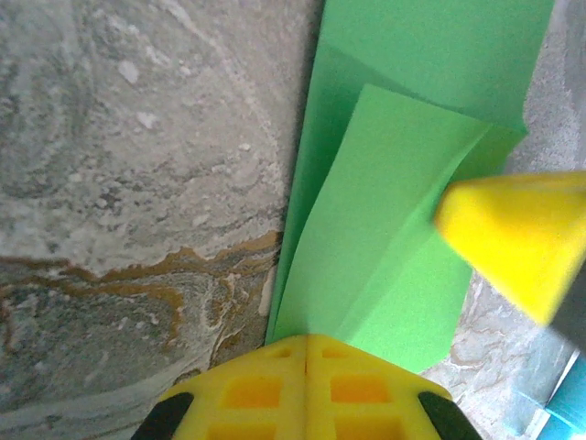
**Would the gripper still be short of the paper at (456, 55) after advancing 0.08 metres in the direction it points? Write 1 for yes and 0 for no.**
0

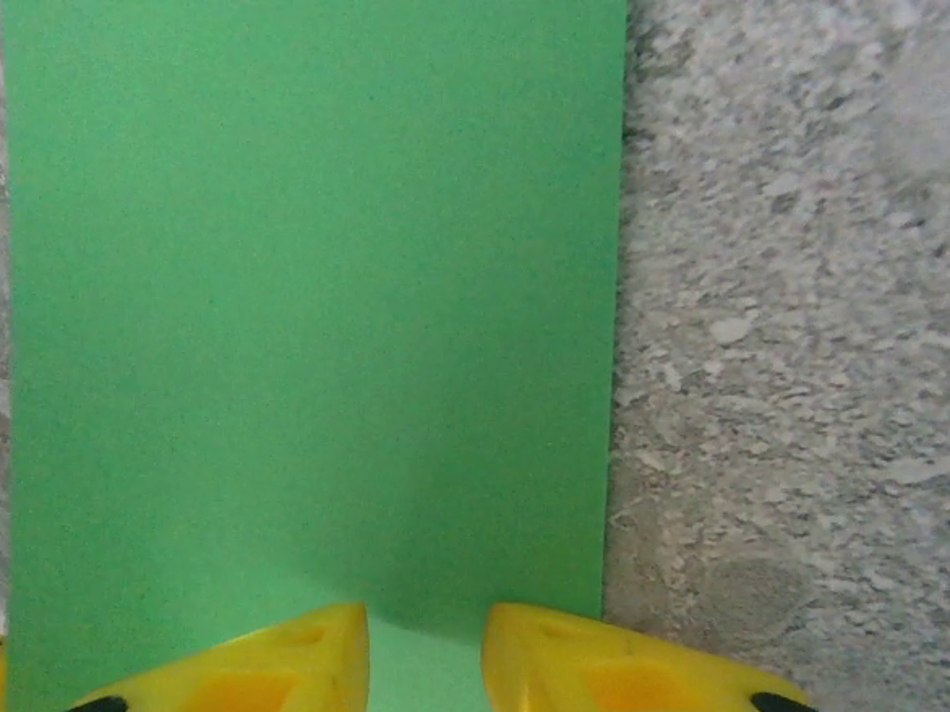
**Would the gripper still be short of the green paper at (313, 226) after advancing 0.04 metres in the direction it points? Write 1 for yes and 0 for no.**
0

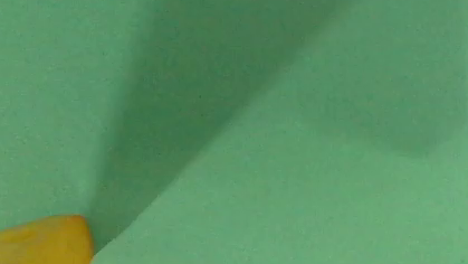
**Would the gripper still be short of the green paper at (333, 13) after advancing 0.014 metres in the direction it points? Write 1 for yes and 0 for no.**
1

